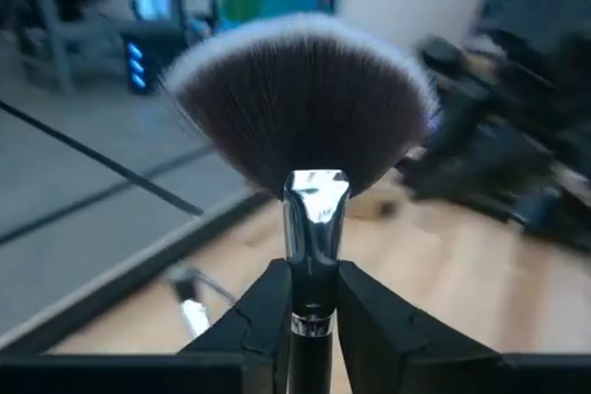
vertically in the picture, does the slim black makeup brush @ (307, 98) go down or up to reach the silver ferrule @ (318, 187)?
Down
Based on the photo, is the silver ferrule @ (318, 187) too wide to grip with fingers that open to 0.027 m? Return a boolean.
False
